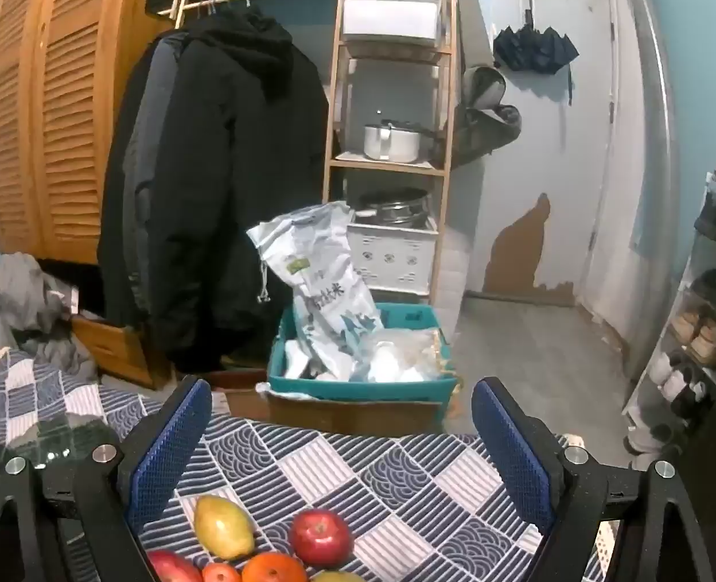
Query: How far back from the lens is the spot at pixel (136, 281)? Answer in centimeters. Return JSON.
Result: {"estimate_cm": 69.3}
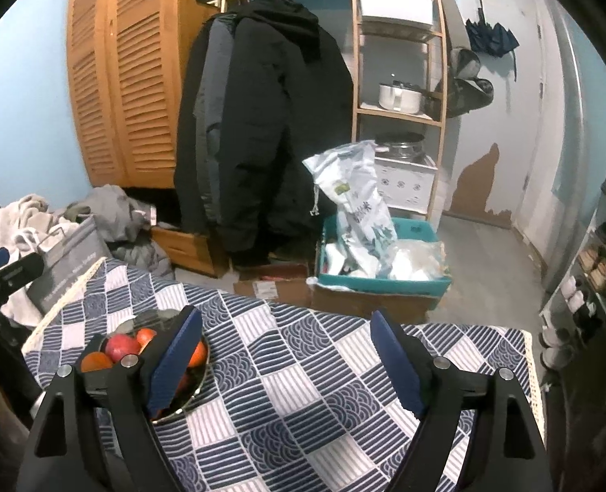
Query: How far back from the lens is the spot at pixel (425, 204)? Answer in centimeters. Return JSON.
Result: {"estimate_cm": 76.1}
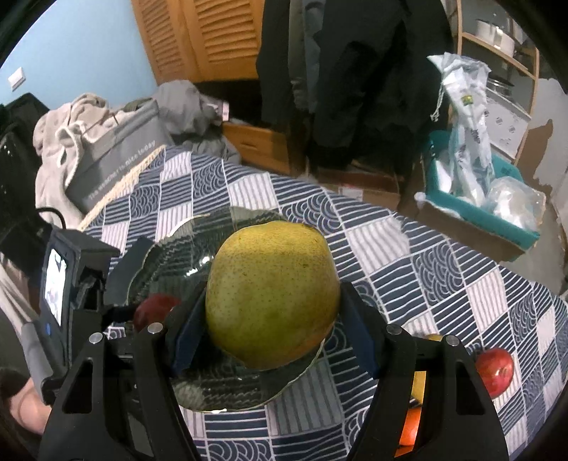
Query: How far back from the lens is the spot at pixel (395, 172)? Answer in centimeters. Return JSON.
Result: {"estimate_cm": 63.8}
